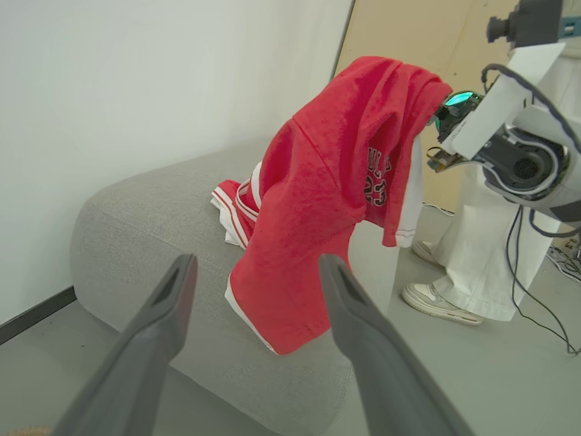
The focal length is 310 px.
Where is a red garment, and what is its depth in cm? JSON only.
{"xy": [328, 182], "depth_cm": 26.4}
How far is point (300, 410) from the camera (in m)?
0.42
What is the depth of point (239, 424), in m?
0.56
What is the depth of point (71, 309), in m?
0.70
